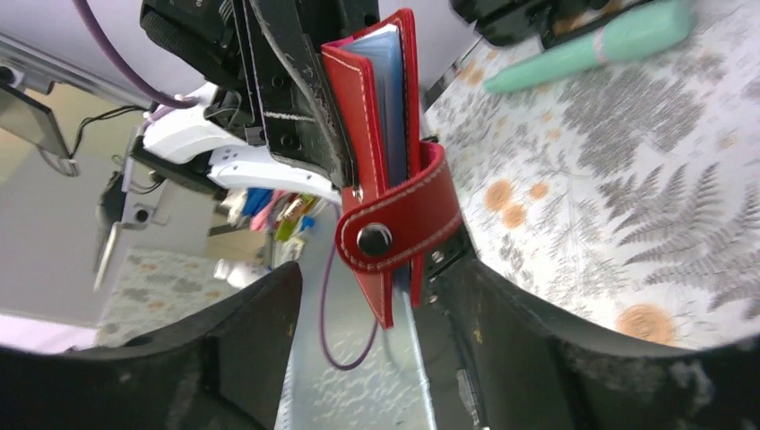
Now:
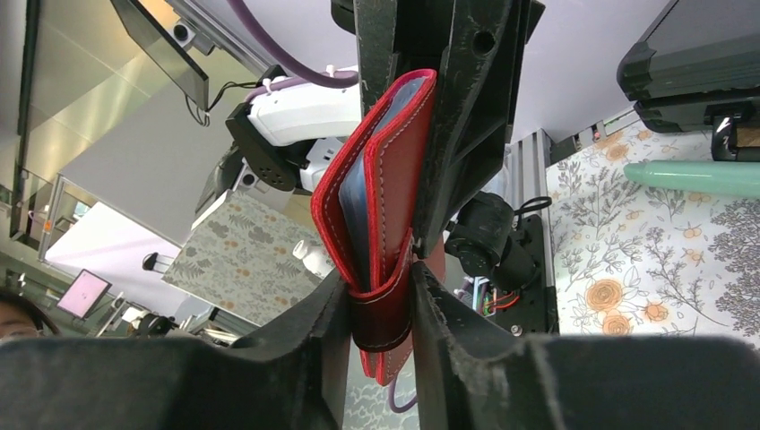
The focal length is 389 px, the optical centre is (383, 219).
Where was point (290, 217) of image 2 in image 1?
[214, 257]
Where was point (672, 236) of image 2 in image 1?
[534, 126]
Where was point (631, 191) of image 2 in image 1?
[494, 103]
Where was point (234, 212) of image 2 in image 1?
[149, 272]
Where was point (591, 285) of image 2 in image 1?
[485, 192]
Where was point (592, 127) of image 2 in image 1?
[452, 66]
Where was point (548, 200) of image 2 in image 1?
[433, 138]
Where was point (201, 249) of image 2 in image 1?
[122, 322]
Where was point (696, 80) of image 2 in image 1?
out of view
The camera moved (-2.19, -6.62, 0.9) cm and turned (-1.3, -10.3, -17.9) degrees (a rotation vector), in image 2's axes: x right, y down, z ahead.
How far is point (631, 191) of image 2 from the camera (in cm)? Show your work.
Same point in image 1: (494, 103)
Lens distortion: small
Without the rotation = (494, 103) rotated by (1.3, 10.3, 17.9) degrees = (610, 138)
Shift in y = 138 − 191 = -53 px
Pixels from centre = 138 − 219 = -81 px
Depth = (focal length × move down − pixels from centre × move ahead) ÷ shift = (389 × (-6.62) − (-81) × 0.9) ÷ (-53) = (-2575.18 − (-72.9)) ÷ (-53) = -2502.28 ÷ (-53) = 47.2 cm
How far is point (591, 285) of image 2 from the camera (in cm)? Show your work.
Same point in image 1: (485, 192)
Lens distortion: small
Without the rotation = (485, 192) rotated by (1.3, 10.3, 17.9) degrees = (568, 227)
Shift in y = 227 − 285 = -58 px
Pixels from centre = 227 − 219 = 8 px
Depth = (focal length × move down − pixels from centre × move ahead) ÷ shift = (389 × (-6.62) − 8 × 0.9) ÷ (-58) = (-2575.18 − 7.2) ÷ (-58) = -2582.38 ÷ (-58) = 44.5 cm
